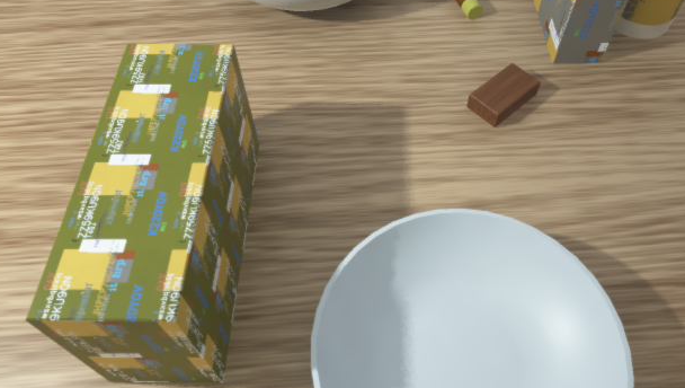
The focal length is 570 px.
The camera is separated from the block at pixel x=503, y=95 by 17.2 inches.
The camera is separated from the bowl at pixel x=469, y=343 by 13.5 inches.
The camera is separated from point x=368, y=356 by 13.2 inches.
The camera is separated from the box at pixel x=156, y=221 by 11.3 inches.
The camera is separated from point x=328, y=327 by 12.8 inches.
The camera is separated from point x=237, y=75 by 14.4 inches.
